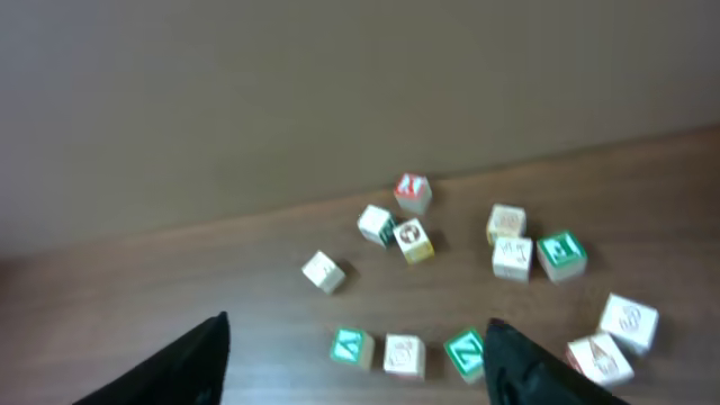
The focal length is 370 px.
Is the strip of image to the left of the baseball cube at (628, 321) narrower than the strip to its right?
No
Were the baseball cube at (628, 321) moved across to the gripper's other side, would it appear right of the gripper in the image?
No
